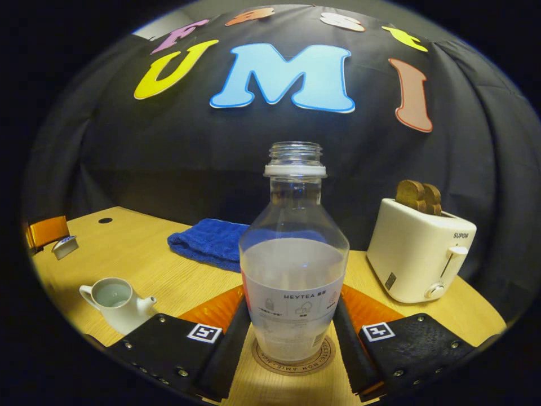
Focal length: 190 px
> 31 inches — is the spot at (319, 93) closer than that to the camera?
yes
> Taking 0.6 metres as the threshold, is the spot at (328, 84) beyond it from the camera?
no
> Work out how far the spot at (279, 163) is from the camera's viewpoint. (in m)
Depth: 0.085 metres.
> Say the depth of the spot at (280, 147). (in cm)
I'd say 8.5 centimetres.
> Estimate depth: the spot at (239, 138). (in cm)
38.2 centimetres or so.
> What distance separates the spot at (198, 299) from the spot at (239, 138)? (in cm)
Around 36.5 centimetres.
